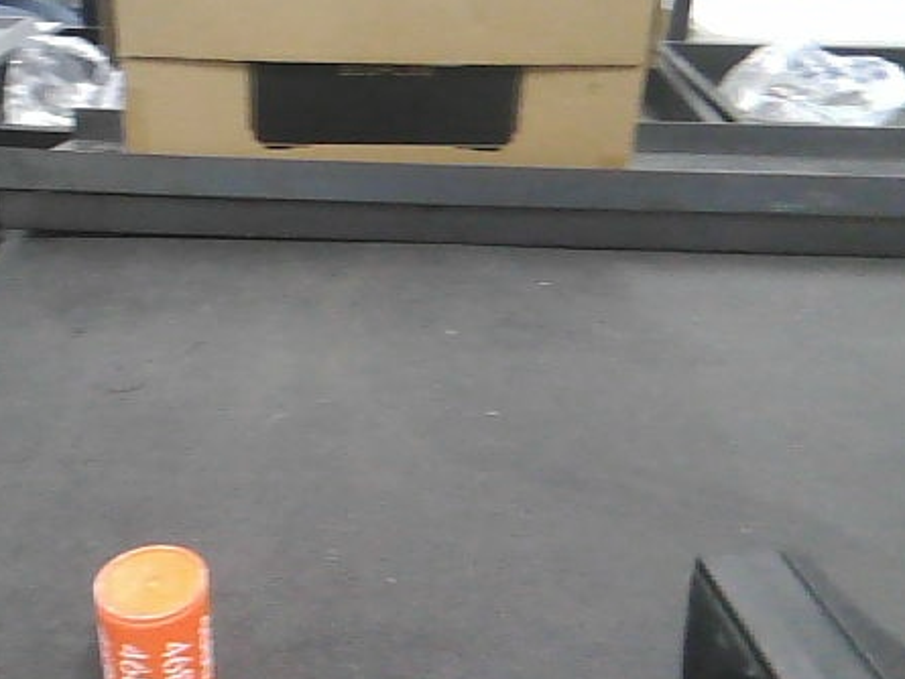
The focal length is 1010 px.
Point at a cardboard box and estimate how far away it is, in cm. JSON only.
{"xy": [354, 23], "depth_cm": 86.6}
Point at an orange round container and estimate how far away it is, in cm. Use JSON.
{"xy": [151, 592], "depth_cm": 41.8}
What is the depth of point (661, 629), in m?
0.512
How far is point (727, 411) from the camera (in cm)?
69.4
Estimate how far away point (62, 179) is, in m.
0.915
